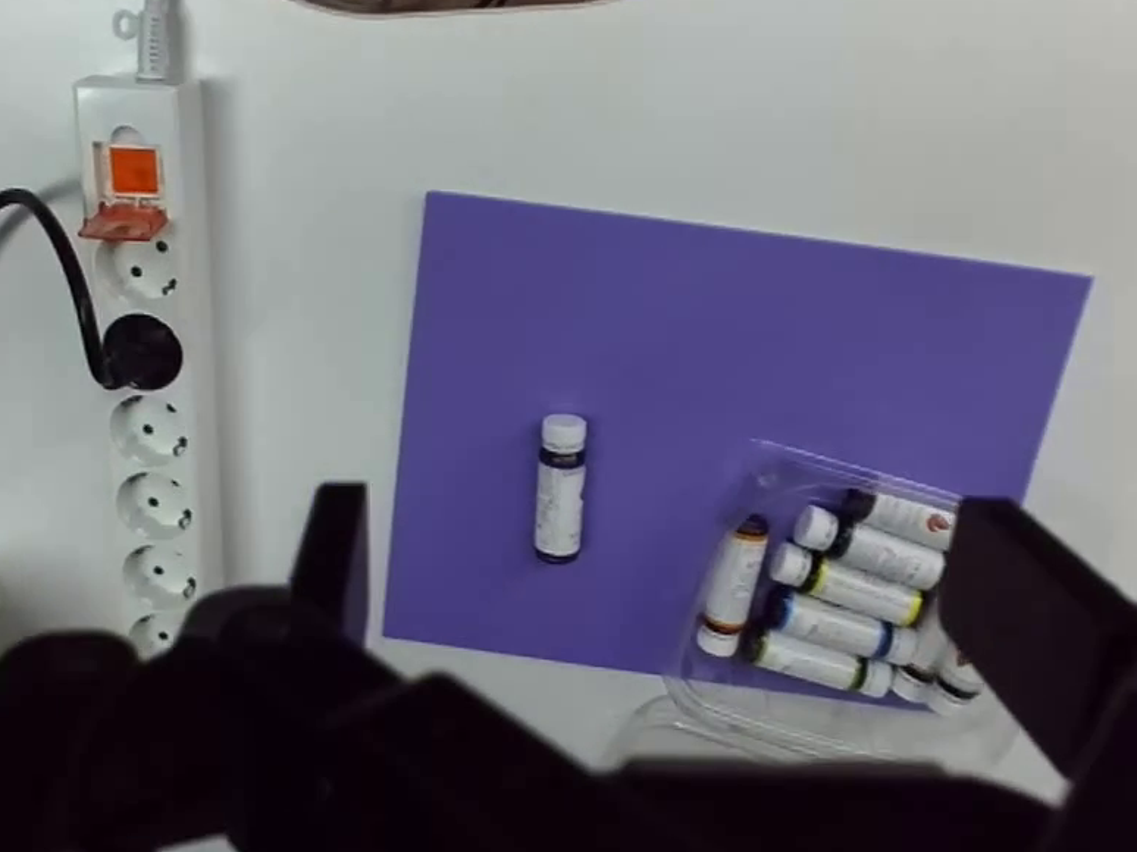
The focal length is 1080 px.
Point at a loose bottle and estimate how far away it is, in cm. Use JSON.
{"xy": [558, 506], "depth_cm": 55.5}
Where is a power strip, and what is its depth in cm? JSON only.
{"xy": [157, 467], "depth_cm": 55.2}
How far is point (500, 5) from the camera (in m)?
1.16
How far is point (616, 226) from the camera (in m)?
0.53
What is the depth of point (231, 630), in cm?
11.4
